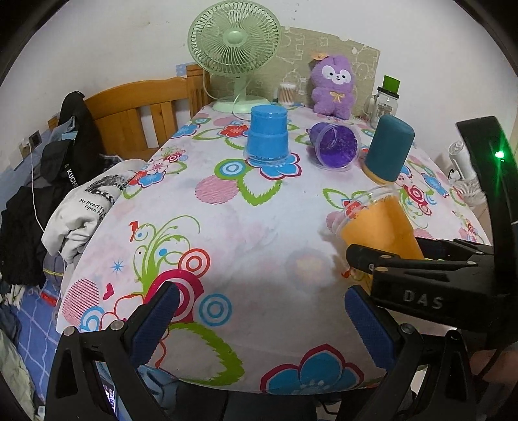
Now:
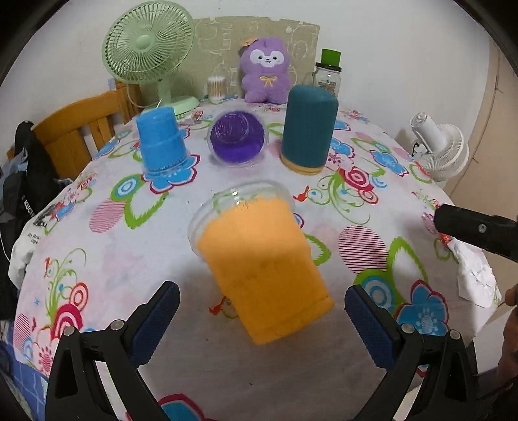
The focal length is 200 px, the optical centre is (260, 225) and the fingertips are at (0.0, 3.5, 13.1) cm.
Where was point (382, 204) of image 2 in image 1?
[434, 216]
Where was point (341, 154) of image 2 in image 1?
[402, 173]
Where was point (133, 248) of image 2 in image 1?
[260, 222]
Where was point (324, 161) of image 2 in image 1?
[397, 178]
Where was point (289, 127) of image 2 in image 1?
[375, 146]
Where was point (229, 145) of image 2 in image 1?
[329, 151]
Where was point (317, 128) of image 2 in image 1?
[398, 151]
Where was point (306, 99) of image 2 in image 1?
[392, 128]
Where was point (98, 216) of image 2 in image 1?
[206, 189]
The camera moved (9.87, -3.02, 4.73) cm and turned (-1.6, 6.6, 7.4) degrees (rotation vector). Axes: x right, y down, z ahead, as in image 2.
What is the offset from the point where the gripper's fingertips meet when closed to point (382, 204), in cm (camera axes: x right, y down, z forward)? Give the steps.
Match in image 1: (434, 216)
Lens distortion: too large to triangulate
Depth ≈ 22.2 cm
Right of the camera ≈ 15.7 cm
Down from the camera ≈ -2.8 cm
Offset = (right, down, depth) - fingertips = (15.7, -2.8, 22.2) - (0.0, 3.5, 13.1) = (15.7, -6.3, 9.1) cm
Would closing now pinch that exact spot? no
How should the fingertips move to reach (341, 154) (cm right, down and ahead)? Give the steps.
Match in image 1: (402, 173)
Lens distortion: too large to triangulate
Depth ≈ 29.7 cm
Right of the camera ≈ 13.3 cm
Down from the camera ≈ -11.8 cm
Offset = (right, down, depth) - fingertips = (13.3, -11.8, 29.7) - (0.0, 3.5, 13.1) = (13.3, -15.3, 16.6) cm
Would closing now pinch that exact spot? no
